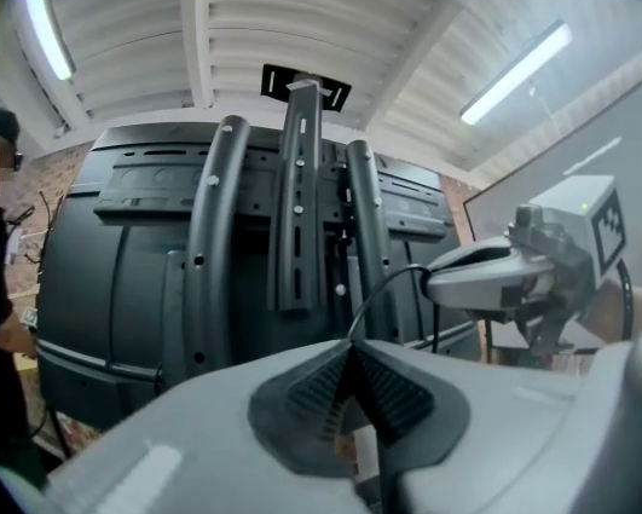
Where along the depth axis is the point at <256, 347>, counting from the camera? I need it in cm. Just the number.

23.8

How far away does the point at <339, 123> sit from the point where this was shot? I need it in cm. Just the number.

133.8

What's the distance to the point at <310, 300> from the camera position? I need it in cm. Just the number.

22.4

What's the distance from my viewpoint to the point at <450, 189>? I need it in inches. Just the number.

59.2

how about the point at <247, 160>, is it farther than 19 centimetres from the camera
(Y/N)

Y.

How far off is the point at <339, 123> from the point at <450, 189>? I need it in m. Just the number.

1.260

